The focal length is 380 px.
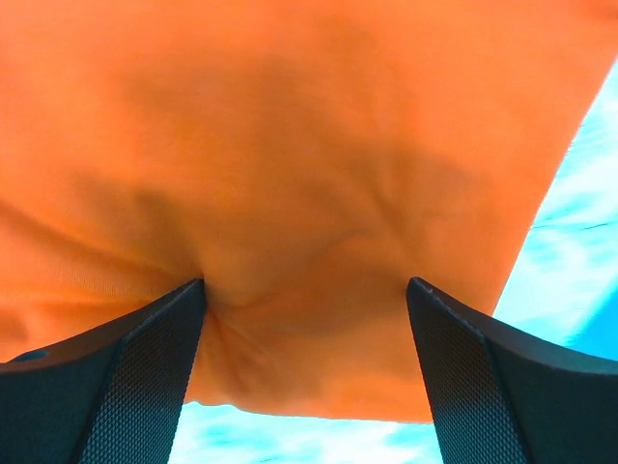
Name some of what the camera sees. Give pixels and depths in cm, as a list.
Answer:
- orange-red cloth [309, 145]: 13.1 cm

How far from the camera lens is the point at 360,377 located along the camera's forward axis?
6.51 inches

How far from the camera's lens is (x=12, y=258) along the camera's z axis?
13.1 cm

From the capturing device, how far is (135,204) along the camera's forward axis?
13.0cm

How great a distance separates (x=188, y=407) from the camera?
182 millimetres

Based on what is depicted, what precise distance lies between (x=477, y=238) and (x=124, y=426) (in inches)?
5.29

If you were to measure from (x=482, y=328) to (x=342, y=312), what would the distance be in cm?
6.9

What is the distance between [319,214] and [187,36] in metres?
0.072

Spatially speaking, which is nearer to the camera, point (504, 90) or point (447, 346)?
point (447, 346)

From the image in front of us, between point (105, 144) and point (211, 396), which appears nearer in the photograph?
point (105, 144)

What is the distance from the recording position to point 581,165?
0.152 metres

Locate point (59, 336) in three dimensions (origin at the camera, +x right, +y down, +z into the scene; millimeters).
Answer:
(-94, 38, 141)

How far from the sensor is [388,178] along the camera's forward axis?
0.137m

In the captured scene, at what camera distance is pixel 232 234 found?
13.8 centimetres

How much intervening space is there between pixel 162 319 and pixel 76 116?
0.072 metres

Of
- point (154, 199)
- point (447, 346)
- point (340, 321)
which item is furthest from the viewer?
point (340, 321)

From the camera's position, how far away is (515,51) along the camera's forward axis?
128 mm

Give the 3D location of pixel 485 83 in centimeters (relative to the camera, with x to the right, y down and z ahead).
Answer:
(6.1, -5.3, 13.1)
